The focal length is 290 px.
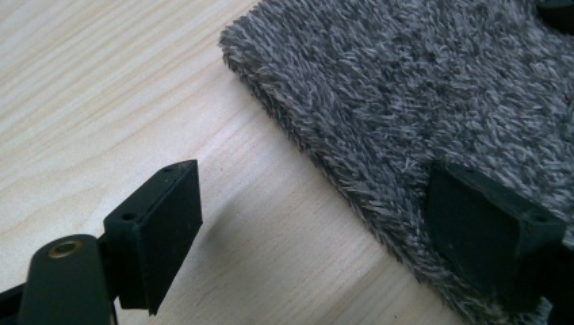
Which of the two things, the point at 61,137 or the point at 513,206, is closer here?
the point at 513,206

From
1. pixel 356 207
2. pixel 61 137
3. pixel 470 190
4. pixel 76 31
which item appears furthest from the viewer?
pixel 76 31

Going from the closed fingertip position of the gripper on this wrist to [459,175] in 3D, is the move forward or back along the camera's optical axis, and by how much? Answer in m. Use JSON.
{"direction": "back", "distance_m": 0.033}

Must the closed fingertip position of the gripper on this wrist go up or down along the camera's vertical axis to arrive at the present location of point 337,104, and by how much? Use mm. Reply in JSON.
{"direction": "up", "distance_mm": 27}

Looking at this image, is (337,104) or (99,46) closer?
(337,104)

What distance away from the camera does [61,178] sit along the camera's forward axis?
0.392 ft

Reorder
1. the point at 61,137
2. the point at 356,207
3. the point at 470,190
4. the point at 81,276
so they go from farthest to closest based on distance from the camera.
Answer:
the point at 61,137, the point at 356,207, the point at 470,190, the point at 81,276

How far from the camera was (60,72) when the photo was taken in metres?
0.139

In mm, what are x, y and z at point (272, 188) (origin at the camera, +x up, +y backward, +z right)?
(-10, -112, -5)

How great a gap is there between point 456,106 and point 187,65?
4.47 inches

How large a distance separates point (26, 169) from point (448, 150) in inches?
6.47

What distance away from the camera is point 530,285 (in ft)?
0.206

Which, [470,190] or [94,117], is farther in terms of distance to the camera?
[94,117]

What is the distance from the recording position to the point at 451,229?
81 mm

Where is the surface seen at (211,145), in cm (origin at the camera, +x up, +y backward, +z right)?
(0.7, -12.0, -3.1)

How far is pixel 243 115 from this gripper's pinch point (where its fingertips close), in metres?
0.041

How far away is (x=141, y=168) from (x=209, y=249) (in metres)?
0.044

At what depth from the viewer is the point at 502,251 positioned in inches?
2.58

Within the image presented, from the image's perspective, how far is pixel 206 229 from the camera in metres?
0.109

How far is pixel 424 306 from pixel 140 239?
88 mm

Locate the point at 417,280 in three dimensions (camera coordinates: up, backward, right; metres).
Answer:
(-0.039, -0.095, 0.043)

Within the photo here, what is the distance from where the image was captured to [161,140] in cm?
12.3

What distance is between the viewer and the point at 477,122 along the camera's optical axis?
0.327 feet

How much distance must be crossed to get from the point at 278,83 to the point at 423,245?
0.225 feet

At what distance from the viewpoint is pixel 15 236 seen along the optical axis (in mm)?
112

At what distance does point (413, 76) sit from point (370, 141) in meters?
0.031

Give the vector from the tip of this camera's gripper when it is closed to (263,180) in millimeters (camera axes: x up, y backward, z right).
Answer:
(0, 0, -19)
